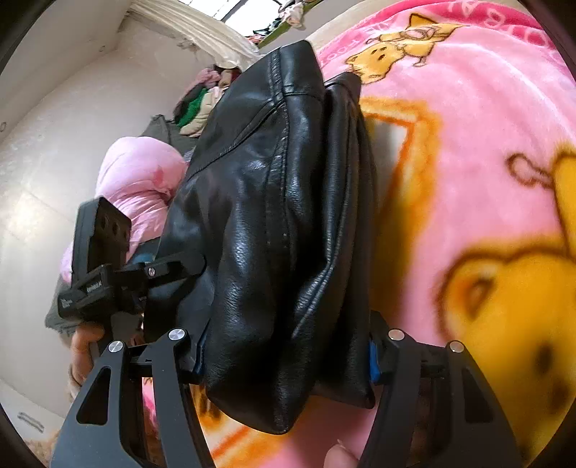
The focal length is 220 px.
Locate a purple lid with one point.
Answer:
not in view
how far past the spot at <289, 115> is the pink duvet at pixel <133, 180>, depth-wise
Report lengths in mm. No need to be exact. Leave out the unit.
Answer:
621
